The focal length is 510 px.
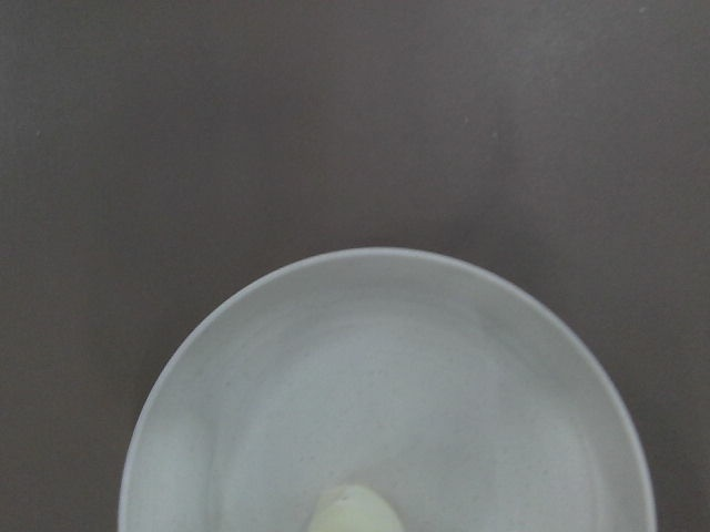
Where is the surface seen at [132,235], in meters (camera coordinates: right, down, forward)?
(-0.107, -0.014, 0.246)

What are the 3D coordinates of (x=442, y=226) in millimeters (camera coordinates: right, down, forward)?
(39, -17, 231)

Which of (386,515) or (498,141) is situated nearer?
(386,515)

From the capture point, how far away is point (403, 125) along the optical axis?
9.44 inches

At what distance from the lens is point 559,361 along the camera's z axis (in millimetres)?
199

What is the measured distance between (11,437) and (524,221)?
0.255 m

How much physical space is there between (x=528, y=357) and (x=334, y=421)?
0.280ft

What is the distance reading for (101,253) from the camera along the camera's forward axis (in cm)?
24.6

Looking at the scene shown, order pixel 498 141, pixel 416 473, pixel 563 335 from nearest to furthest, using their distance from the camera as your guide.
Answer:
pixel 563 335 < pixel 416 473 < pixel 498 141

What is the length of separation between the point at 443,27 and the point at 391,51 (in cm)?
2.7

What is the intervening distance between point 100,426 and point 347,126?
0.588 ft

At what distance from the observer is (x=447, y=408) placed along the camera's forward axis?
215mm

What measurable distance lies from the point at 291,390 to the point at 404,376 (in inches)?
1.95

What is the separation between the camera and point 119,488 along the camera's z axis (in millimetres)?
229

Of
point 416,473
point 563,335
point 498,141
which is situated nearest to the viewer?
point 563,335

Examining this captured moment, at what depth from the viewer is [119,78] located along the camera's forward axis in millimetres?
259

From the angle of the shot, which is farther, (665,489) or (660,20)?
(660,20)

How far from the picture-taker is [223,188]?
245 mm

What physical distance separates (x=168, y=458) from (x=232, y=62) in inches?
7.30

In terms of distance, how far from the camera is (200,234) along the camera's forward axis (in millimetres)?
242

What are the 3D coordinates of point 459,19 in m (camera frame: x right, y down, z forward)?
(0.049, -0.117, 0.245)

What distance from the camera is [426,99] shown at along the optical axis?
9.47 inches
